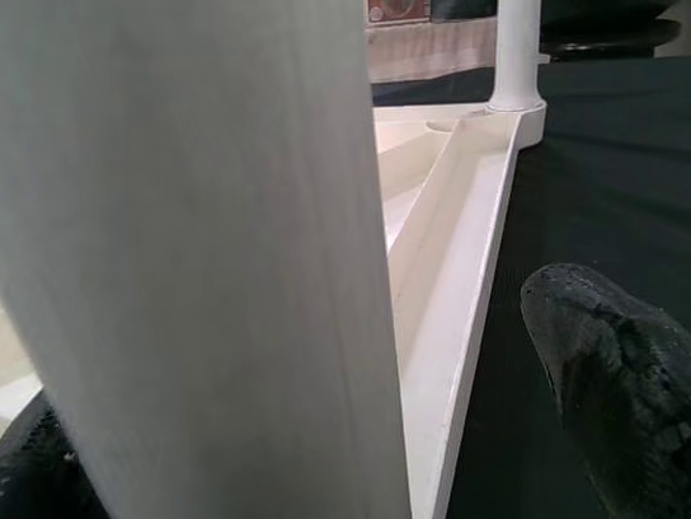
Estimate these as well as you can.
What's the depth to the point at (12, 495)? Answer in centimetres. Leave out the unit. 5.8
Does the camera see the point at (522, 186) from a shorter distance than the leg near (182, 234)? no
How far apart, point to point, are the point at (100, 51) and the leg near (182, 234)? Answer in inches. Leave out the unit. 0.7
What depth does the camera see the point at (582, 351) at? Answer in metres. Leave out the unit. 0.079
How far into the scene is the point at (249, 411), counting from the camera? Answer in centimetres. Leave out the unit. 5.9
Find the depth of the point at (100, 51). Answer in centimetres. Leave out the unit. 4.4
